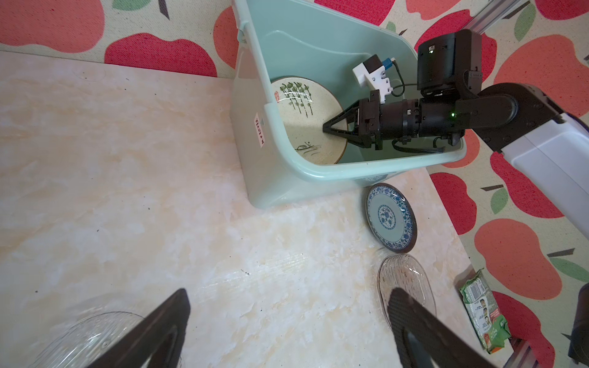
| the plastic bin at [297, 39] left-right relation to gripper | Right |
| the cream floral plate at [307, 104] L/R of the fingertips | Right |
| tool tip to the plastic bin at [297, 39] along axis | 33.1 cm |
| end effector approach distance the cream floral plate at [307, 104] | 35.1 cm |
| Camera frame vertical offset sign from the tool axis for the plastic bin at [297, 39] | Up |
